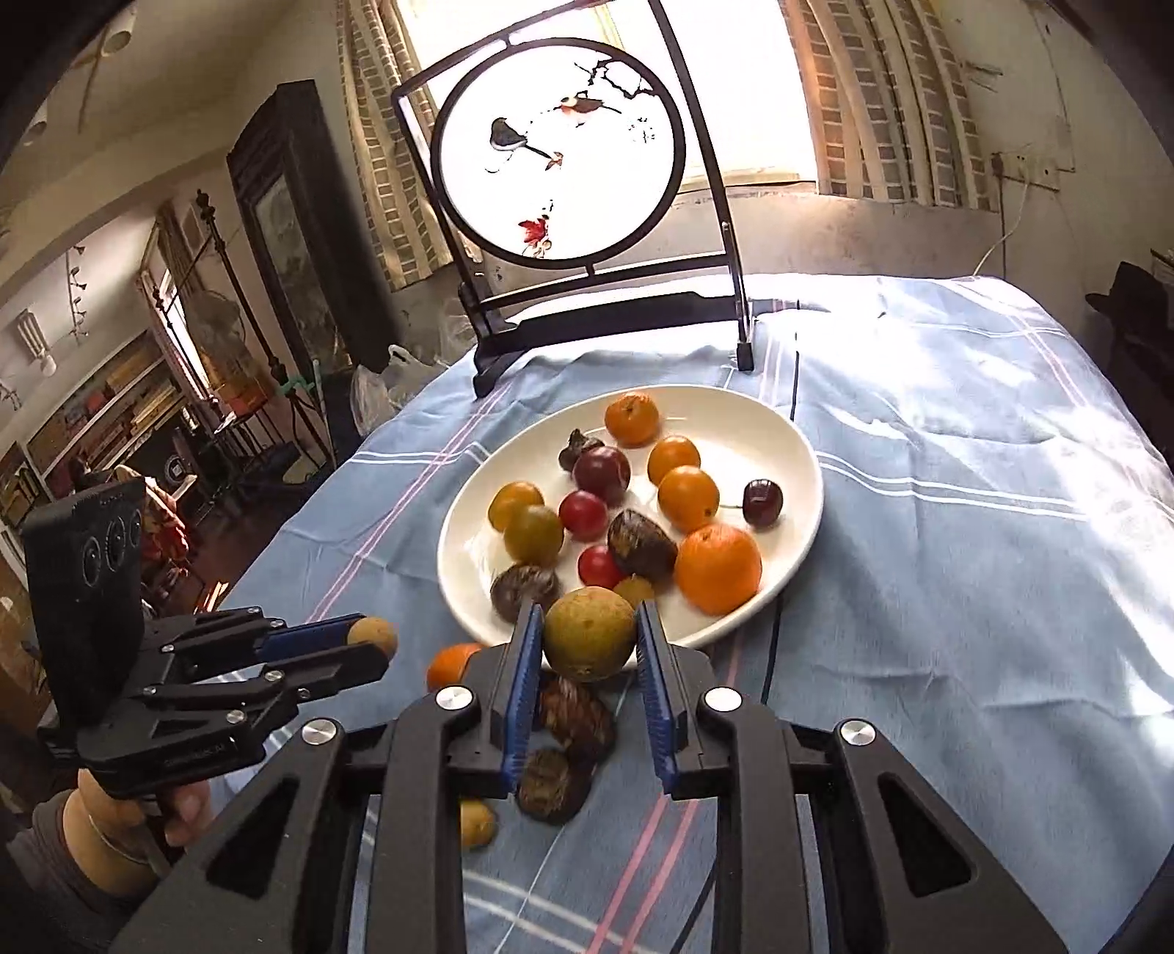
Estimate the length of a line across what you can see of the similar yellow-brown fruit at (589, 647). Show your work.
Real span ≈ 2.7 cm
Opposite edges: (589, 586), (589, 682)
Apparent span = 682 - 586 = 96 px
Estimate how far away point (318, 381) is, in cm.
160.5
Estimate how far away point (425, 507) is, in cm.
39.3
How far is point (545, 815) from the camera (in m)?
0.163
